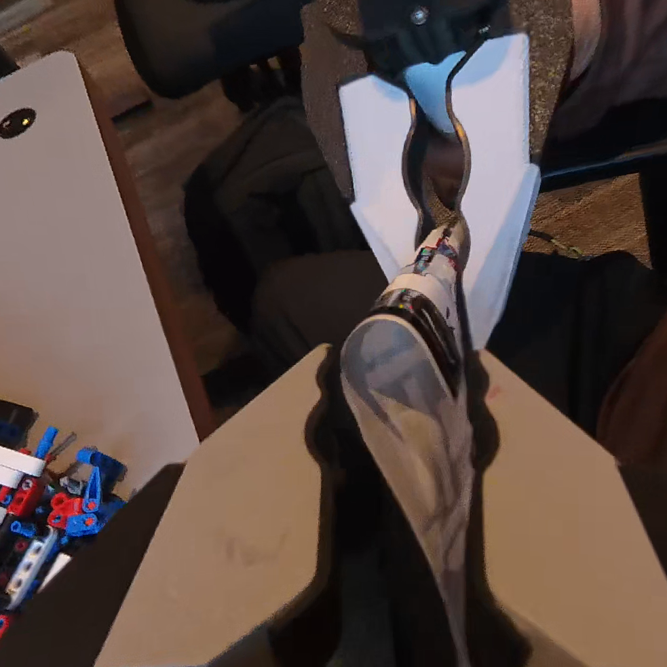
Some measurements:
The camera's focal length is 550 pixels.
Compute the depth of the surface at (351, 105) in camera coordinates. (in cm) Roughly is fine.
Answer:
~20 cm
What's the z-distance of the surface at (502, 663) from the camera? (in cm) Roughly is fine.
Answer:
~6 cm
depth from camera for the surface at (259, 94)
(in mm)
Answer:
~1238 mm
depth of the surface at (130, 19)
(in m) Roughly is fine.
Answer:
~1.06 m
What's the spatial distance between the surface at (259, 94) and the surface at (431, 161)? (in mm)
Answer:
~1105 mm
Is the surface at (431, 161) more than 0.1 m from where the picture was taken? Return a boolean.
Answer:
true
